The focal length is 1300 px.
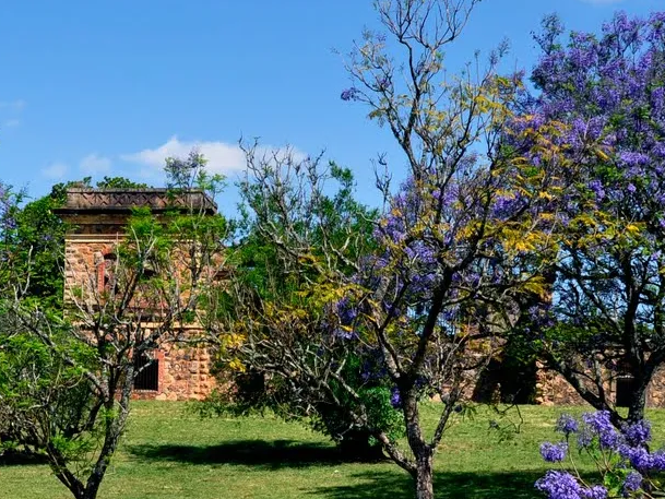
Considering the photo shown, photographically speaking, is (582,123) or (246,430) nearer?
(582,123)

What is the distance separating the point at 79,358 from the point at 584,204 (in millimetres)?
13018

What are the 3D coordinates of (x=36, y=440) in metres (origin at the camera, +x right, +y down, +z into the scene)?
(-7.34, 4.72, 31.55)

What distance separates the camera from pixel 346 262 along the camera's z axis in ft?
97.3

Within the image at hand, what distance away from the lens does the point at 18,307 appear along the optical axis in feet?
103

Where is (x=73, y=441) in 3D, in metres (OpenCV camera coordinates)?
(-6.45, 4.78, 31.76)

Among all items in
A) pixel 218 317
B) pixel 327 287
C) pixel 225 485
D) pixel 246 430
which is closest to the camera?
pixel 327 287

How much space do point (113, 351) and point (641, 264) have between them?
13.8m

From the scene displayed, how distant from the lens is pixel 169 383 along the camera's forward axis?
213 ft

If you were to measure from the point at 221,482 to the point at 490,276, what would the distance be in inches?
736

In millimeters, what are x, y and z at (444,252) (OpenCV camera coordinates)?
(2396, 84, 28049)

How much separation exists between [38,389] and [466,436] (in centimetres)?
2712

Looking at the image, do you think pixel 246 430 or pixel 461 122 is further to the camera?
pixel 246 430

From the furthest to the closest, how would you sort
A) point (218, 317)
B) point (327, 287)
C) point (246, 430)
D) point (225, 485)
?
point (246, 430) > point (225, 485) > point (218, 317) > point (327, 287)

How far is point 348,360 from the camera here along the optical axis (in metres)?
49.2

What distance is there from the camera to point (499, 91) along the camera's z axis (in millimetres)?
28948

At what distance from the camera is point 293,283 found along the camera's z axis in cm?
3373

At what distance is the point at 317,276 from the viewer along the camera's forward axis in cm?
3930

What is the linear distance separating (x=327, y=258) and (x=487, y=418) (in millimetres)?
30388

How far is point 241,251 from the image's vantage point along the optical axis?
4057 centimetres

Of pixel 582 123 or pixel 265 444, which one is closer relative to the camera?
pixel 582 123

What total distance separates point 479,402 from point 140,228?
3580 centimetres

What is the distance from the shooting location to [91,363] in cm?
3269
